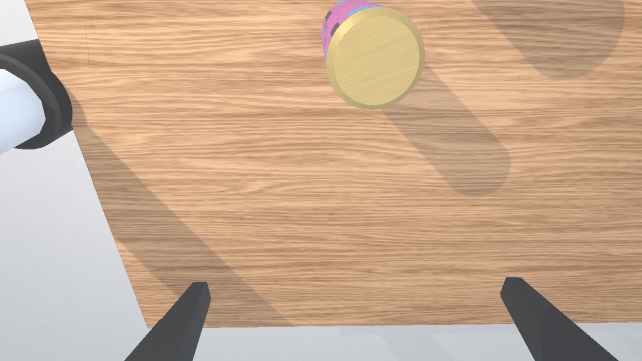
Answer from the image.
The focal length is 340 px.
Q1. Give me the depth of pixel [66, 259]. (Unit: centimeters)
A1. 140 centimeters

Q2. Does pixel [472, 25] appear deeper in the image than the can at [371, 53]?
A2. yes

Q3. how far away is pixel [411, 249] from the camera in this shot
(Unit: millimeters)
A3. 419 millimeters

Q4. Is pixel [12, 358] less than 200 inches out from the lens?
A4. yes

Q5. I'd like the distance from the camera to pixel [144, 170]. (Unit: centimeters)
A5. 36 centimeters

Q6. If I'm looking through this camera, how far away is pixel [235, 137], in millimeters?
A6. 342 millimeters

